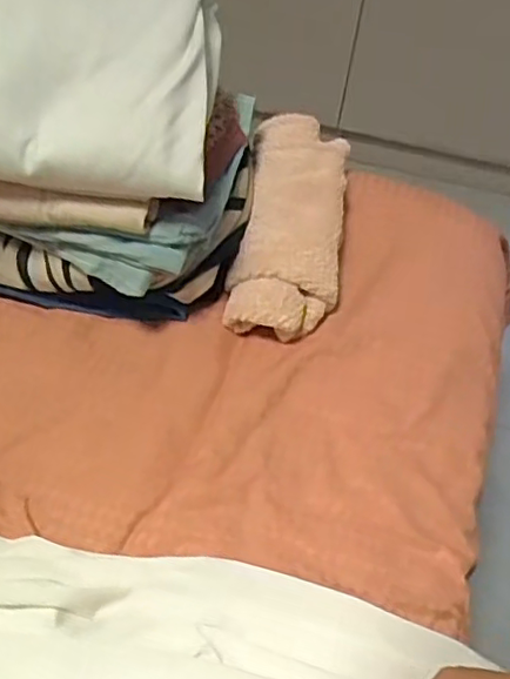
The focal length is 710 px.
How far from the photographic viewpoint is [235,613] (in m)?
0.52

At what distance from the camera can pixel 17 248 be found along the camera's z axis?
67.1 centimetres

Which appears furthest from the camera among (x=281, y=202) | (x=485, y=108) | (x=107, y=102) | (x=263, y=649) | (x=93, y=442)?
(x=485, y=108)

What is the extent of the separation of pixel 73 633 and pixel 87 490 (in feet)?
0.46

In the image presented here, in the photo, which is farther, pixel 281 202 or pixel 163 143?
pixel 281 202

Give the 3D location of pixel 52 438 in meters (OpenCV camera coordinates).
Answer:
(-0.183, 0.090, 0.629)

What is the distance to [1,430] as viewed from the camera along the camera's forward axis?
0.63 m

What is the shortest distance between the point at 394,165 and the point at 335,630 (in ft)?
4.48

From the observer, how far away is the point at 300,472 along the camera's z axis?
610 mm

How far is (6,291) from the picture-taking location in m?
0.70

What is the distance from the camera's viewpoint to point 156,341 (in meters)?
0.69

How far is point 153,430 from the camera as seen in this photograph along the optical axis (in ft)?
2.10

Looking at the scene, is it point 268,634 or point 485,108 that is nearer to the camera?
point 268,634

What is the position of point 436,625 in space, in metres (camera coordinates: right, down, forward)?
(0.145, 0.228, 0.549)

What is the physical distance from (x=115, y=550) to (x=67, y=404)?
150 mm

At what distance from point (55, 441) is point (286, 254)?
0.893 ft

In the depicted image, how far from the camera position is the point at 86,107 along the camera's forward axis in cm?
56.0

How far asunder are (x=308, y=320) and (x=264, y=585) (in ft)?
0.85

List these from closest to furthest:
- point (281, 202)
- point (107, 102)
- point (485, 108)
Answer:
point (107, 102) < point (281, 202) < point (485, 108)

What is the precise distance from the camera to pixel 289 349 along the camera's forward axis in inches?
26.84

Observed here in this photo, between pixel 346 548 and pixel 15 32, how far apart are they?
48.5cm

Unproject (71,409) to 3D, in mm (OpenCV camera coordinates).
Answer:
(-170, 65, 647)

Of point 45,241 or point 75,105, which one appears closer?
point 75,105
